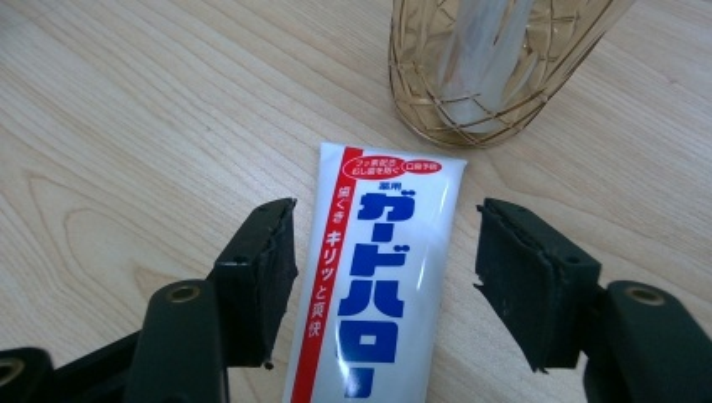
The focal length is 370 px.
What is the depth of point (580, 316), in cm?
6.8
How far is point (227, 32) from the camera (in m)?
0.189
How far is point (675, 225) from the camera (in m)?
0.149
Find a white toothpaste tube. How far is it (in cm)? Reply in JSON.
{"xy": [378, 277], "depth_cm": 11.8}
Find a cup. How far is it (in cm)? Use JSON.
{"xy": [494, 68], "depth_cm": 11.7}
